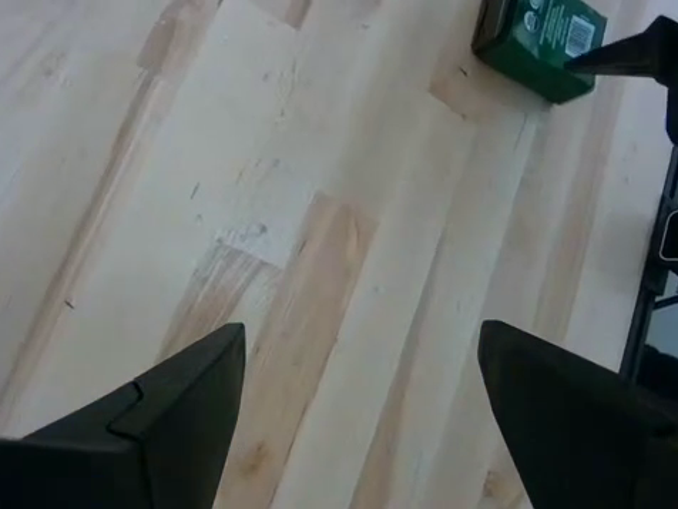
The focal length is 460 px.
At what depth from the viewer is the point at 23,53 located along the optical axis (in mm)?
206

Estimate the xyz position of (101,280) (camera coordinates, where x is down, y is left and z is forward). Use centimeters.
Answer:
(1.2, 11.3, 21.4)

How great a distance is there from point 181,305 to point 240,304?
3.0 centimetres

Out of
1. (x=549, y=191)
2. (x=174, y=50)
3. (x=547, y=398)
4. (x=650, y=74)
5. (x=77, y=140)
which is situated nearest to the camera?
(x=547, y=398)

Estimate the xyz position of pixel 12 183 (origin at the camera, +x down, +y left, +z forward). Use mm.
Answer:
(-32, 147, 201)

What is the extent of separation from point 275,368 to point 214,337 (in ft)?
0.515

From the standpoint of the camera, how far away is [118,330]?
0.216 m

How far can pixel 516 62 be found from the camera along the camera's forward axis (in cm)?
30.4

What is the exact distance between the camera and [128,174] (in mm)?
222

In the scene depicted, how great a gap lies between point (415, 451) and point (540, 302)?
5.31 inches

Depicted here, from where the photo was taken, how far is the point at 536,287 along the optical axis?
0.324 m

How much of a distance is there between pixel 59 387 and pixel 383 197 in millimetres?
196

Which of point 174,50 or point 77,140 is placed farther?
point 174,50

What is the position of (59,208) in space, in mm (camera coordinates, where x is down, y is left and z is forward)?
(-21, 130, 209)

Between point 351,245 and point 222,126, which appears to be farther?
point 351,245

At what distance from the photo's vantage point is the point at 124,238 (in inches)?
8.64

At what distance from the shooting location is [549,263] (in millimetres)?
330

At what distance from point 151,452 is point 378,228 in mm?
225

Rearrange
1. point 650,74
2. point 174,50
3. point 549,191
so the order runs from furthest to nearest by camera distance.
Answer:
point 549,191
point 650,74
point 174,50

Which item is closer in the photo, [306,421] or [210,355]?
[210,355]

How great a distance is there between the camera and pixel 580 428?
0.235 ft

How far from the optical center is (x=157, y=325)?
0.223m

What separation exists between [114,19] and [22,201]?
0.327 feet
